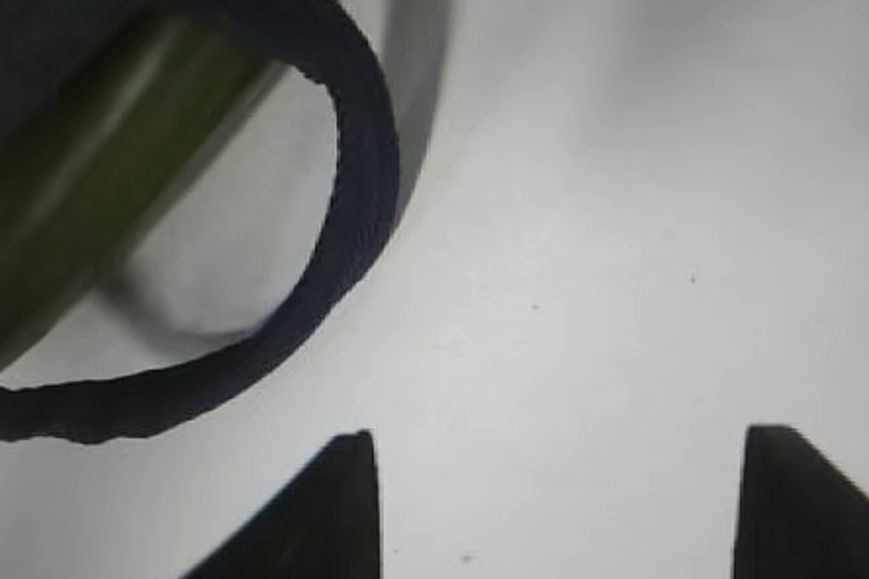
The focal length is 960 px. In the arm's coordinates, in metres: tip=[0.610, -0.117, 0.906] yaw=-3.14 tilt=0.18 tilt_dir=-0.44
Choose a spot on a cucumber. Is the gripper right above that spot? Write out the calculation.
Cucumber: at (110, 153)
Where the gripper would land: (623, 245)
Gap right in the picture ~ -0.100 m
Gap up in the picture ~ 0.025 m
Picture right, in the arm's axes = (cos(yaw), sin(yaw)) = (cos(-3.14), sin(-3.14)) = (-1.000, -0.002)
Picture up, in the arm's axes = (-sin(yaw), cos(yaw)) = (0.002, -1.000)
Move = gap right * picture right + gap up * picture up = -0.100 * (-1.000, -0.002) + 0.025 * (0.002, -1.000) = (0.100, -0.025) m
Target = tip + move = (0.610, -0.117) + (0.100, -0.025) = (0.710, -0.142) m
Length of the move = sqrt(0.100**2 + (-0.025)**2) = 0.103 m
Lined up (within 0.02 m)? 0.103 >= 0.02, so no
